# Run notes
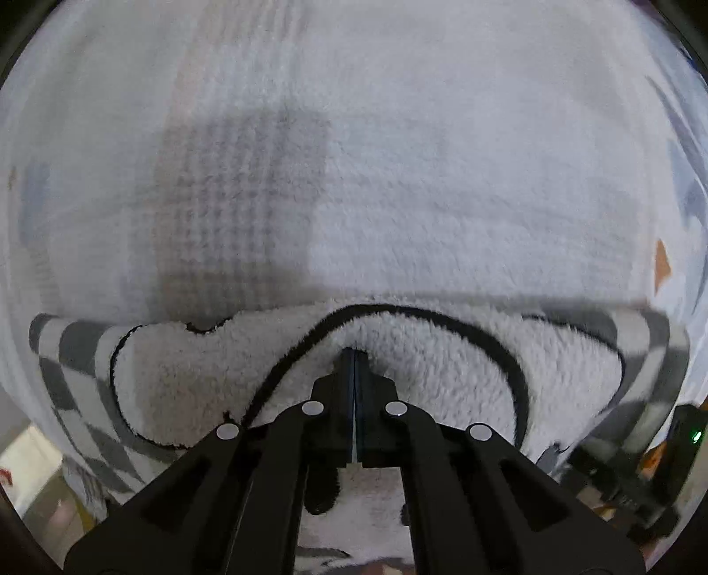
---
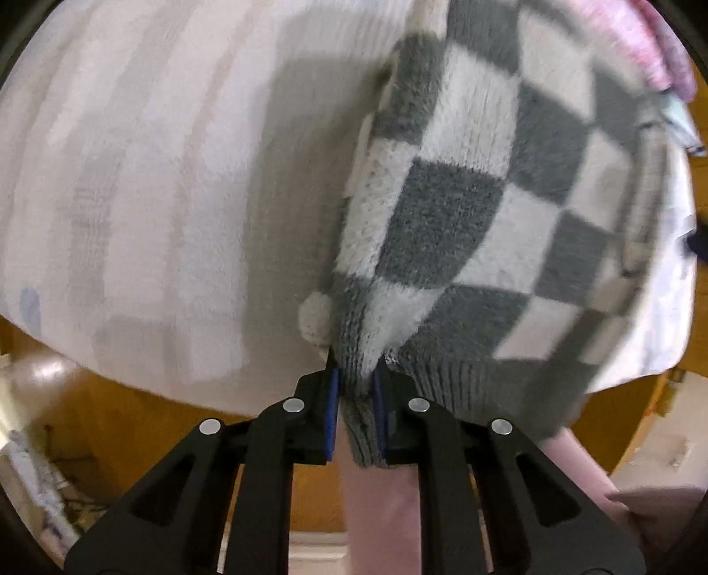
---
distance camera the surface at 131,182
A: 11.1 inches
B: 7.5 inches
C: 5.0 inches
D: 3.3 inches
C
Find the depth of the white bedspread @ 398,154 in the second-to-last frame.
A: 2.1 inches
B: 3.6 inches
B
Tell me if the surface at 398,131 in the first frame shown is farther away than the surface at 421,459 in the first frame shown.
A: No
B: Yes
B
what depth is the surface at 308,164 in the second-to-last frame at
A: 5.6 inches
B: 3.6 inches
B
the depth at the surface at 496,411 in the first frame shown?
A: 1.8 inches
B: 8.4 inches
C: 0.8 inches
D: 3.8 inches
D
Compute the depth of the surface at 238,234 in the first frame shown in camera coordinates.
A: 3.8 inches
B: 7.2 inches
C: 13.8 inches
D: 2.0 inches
A
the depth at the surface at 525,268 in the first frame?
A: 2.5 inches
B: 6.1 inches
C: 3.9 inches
C
